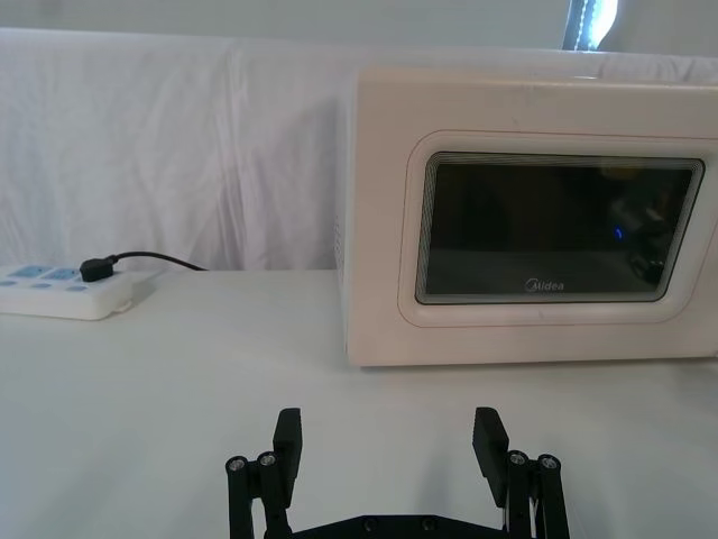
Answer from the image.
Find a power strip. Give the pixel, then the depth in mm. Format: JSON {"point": [62, 290], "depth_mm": 473}
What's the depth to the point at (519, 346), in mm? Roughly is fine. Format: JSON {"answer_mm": 392}
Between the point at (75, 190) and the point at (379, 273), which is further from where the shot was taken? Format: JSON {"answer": "point at (75, 190)"}
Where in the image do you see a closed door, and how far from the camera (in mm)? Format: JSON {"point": [558, 235], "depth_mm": 363}
